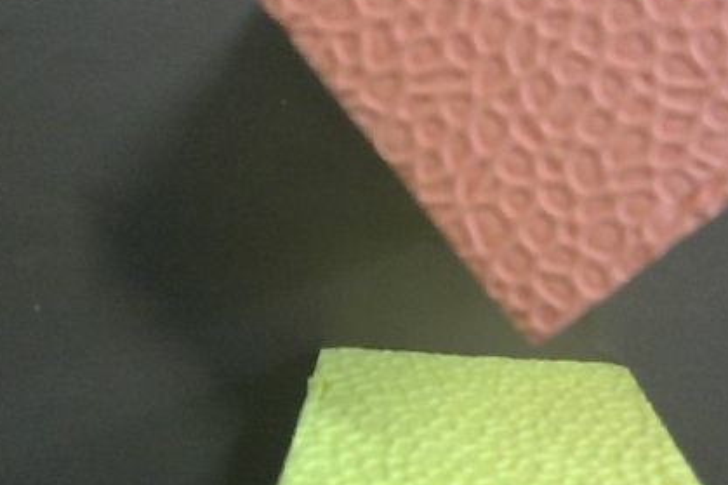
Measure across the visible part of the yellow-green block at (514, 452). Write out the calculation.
Actual span: about 6.0 cm
Edge pixels: (289, 452), (681, 452)
Span in pixels = 681 - 289 = 392 px
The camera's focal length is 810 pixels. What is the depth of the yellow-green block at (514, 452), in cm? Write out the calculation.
Depth = focal length * actual span / span in pixels = 810 * 6.0 / 392 = 12.4 cm
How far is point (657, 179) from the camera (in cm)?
9.1
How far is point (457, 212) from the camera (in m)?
0.091
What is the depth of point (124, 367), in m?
0.159
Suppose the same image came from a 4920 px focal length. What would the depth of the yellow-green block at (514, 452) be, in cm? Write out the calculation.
Depth = focal length * actual span / span in pixels = 4920 * 6.0 / 392 = 75.3 cm
